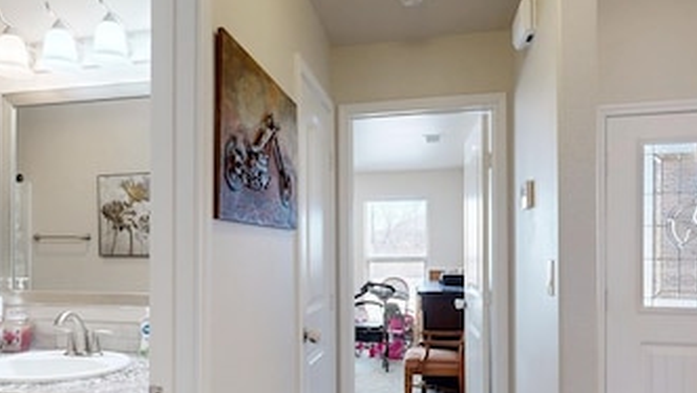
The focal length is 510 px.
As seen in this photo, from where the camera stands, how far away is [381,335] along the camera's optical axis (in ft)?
19.8

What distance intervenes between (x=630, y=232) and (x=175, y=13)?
2.50 meters

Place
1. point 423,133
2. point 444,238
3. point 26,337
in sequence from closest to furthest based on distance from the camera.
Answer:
point 26,337 < point 423,133 < point 444,238

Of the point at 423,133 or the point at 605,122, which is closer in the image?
the point at 605,122

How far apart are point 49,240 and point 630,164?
9.33ft

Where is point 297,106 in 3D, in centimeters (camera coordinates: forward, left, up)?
(216, 22, 36)

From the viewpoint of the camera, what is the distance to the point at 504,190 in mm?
2737

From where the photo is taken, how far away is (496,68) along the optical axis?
2822 mm

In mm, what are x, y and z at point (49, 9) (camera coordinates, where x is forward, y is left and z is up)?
(2191, 1267, 775)

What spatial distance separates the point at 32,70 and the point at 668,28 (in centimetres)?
302

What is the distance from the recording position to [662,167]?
9.19 ft

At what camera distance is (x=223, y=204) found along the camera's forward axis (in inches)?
53.9

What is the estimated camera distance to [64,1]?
2.19 metres

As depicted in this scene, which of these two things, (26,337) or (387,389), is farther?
(387,389)

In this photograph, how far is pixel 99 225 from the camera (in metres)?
2.09

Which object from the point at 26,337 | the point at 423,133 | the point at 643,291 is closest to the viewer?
the point at 26,337

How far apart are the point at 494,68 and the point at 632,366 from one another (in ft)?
5.65

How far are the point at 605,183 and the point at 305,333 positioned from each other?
69.9 inches

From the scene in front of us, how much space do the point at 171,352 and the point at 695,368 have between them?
2.69 m

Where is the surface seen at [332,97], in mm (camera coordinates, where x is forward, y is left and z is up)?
(2945, 101, 535)

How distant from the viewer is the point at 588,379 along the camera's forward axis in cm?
159

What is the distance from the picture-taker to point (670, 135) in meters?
2.76
